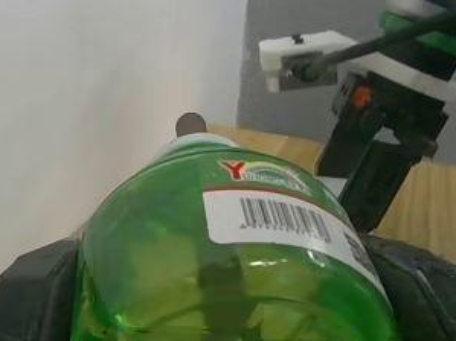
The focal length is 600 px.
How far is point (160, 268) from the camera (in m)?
0.07
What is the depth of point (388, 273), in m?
0.08
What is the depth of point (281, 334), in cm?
7.3
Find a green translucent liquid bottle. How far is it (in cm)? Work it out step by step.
Location: (235, 318)
Edges: (76, 292), (395, 323)
Size in pixels = sqrt((395 - 76)**2 + (323 - 292)**2) = 321 px
True size ~ 4.1 cm
Distance from the camera = focal length * true size / size in pixels = 600 * 4.1 / 321 = 7.7 cm
